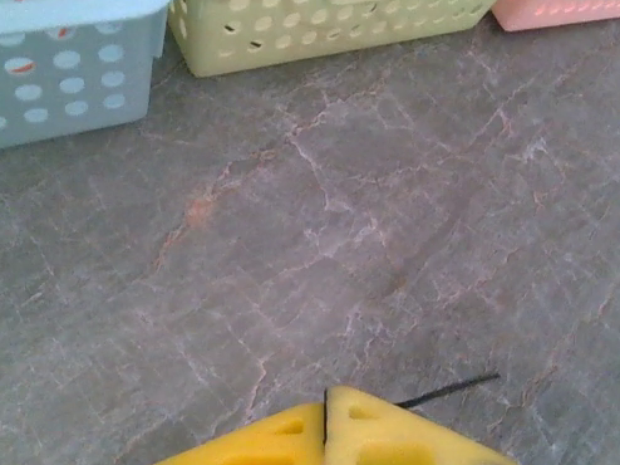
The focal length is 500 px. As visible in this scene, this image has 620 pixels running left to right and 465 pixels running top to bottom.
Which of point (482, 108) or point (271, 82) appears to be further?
point (482, 108)

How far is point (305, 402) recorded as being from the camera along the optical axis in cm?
20.4

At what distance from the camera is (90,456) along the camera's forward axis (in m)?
0.176

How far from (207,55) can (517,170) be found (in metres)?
0.185

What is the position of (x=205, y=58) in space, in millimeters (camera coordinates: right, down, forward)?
(-49, -81, 230)

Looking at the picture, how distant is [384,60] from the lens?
0.943 ft

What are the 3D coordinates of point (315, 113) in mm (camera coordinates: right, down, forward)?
(3, -62, 259)

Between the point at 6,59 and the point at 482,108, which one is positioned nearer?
the point at 6,59

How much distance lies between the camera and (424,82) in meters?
0.291

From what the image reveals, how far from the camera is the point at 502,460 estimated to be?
0.208 feet

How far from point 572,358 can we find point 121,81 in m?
0.249

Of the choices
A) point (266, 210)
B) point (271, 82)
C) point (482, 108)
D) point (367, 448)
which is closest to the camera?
point (367, 448)

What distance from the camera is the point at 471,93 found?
29.9cm

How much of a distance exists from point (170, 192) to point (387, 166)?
112mm

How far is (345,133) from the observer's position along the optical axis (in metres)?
0.261

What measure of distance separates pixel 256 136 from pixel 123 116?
6.2cm

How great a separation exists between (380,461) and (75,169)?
0.189 meters

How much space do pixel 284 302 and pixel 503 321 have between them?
0.114m

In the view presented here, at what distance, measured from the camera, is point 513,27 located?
0.318 meters

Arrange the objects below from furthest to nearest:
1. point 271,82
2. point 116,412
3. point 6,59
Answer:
point 271,82
point 116,412
point 6,59

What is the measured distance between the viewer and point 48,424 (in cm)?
17.6

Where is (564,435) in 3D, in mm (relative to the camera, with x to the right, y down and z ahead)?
(122, 97, 233)

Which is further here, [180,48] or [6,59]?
[180,48]
